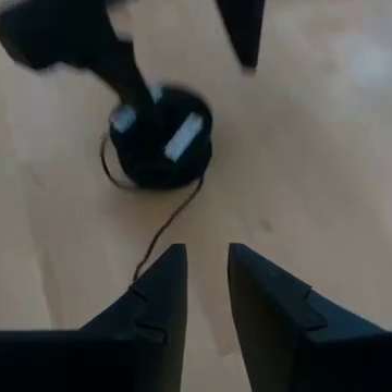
The point at (85, 86) has a depth from the camera of 29.8 cm.
The camera is separated from the point at (358, 270) by 21.8 cm.
The offset in depth of the point at (376, 133) relative to the spool near (161, 135) is 3.6 cm.
The estimated distance from the point at (67, 345) to the spool near (161, 135) is 20.4 cm.
